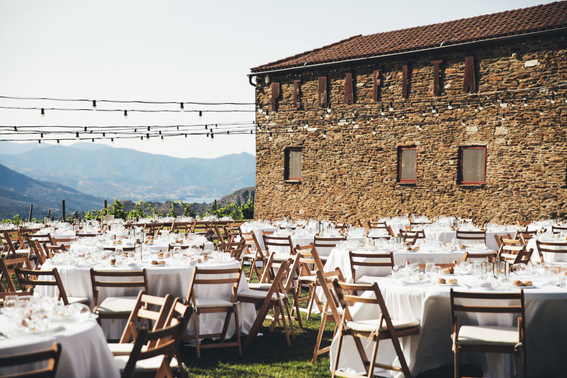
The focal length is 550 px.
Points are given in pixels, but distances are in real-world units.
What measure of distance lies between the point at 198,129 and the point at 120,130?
7.73 feet

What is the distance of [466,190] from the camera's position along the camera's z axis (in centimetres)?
1645

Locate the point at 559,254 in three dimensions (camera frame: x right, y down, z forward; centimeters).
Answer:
(447, 106, 888)

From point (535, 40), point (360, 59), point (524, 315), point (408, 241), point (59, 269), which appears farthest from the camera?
point (360, 59)

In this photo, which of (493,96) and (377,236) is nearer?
(377,236)

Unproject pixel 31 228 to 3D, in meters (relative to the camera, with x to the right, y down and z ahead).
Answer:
(-5.84, 0.91, 12.67)

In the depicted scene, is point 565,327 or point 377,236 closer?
point 565,327

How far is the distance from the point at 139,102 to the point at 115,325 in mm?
7779

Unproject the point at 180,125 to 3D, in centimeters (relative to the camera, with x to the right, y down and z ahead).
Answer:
(-313, -195, 1664)

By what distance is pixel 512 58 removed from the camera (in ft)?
50.8

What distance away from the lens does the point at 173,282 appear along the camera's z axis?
5.83 metres

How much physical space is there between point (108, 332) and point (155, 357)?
82.9 inches

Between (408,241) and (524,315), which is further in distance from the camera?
(408,241)

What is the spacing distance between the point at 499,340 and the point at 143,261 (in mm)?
3967

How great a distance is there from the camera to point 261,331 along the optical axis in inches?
255

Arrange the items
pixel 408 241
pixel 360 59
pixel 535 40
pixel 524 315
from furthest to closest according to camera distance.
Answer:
pixel 360 59
pixel 535 40
pixel 408 241
pixel 524 315

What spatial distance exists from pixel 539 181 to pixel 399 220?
423cm

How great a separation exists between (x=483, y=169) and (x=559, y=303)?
40.9 ft

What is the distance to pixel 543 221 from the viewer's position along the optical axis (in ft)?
43.8

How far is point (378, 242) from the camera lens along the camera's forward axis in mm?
7730

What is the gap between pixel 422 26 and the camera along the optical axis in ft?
65.0

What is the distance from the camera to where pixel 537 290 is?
450 centimetres

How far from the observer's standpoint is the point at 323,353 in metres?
5.56
